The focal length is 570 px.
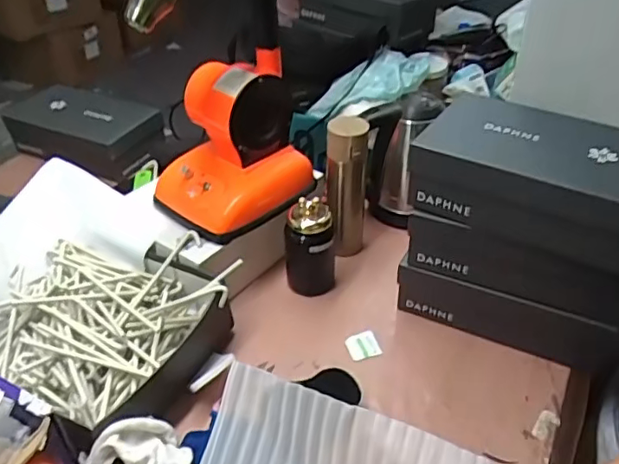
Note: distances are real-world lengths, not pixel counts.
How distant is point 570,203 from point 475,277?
0.180m

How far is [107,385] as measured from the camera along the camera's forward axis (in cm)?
69.9

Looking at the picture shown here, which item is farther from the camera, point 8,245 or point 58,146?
point 58,146

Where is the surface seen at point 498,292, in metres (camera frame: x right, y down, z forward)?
(0.257, 0.082, 0.764)

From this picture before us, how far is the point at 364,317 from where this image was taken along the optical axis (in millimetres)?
863

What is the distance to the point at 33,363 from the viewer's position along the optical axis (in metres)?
0.723

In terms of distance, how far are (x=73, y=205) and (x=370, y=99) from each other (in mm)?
548

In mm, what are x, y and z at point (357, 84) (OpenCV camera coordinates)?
(91, -277, 1064)

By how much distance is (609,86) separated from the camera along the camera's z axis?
1.006m

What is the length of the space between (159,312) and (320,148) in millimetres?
498

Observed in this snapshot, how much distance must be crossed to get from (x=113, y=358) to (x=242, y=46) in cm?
60.9

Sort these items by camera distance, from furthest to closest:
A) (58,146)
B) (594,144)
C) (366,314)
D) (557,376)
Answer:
(58,146) > (366,314) > (557,376) > (594,144)

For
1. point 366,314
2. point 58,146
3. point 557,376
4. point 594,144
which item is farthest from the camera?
point 58,146

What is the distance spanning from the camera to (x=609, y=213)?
1.997 feet

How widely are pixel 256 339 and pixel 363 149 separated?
32.6 cm

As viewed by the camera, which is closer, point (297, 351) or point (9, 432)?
point (9, 432)

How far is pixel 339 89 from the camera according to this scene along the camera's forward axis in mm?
1081

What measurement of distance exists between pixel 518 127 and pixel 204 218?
464mm

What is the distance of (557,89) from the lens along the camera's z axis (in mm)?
989

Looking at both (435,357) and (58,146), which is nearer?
(435,357)

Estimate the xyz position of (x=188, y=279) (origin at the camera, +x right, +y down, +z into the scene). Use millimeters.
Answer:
(-175, 68, 833)

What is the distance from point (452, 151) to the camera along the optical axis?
690mm

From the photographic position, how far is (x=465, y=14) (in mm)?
1418
